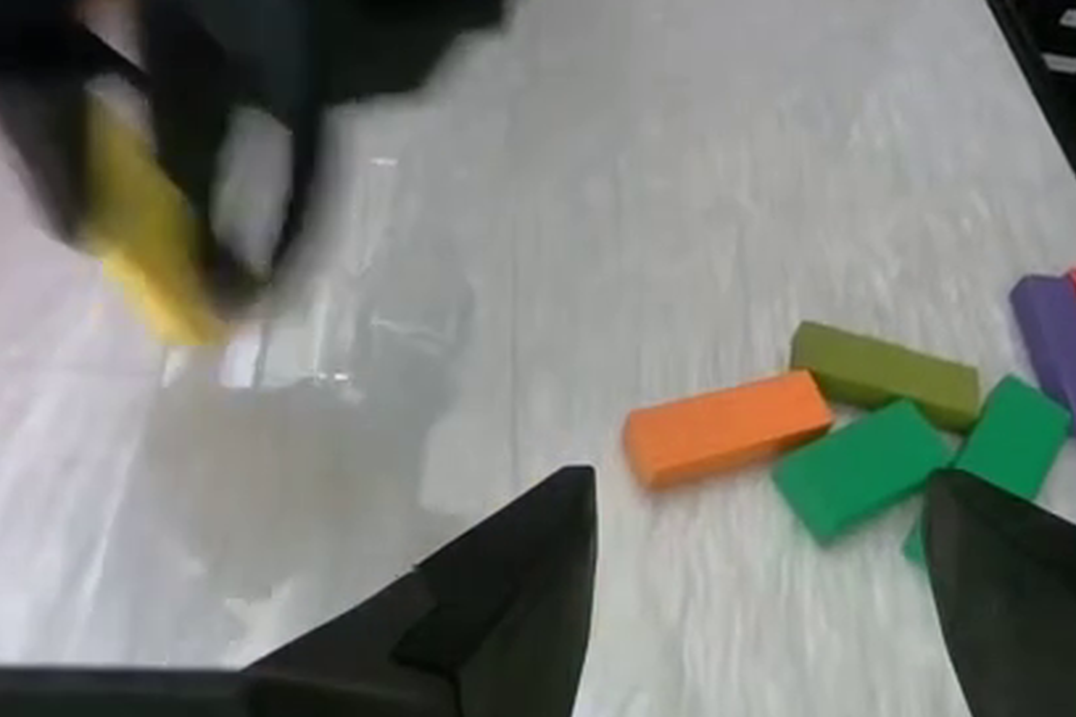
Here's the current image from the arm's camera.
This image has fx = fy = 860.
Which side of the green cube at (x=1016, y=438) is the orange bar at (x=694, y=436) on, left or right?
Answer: left
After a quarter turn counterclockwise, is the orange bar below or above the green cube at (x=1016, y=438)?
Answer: below
